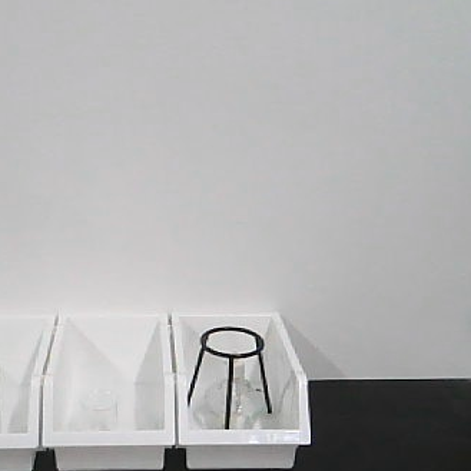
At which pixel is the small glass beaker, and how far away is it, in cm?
(98, 407), 96.6 cm
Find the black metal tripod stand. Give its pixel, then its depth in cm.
(256, 351), 99.6 cm
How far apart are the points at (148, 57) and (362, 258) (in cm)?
39.2
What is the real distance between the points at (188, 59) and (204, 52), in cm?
2.1
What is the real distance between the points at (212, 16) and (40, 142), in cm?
26.1
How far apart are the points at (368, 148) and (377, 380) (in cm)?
34.4
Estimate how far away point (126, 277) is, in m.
0.978
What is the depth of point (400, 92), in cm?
89.0
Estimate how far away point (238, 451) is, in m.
0.832
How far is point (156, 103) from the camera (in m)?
0.882
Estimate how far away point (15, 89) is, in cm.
87.3
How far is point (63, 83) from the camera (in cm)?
87.1
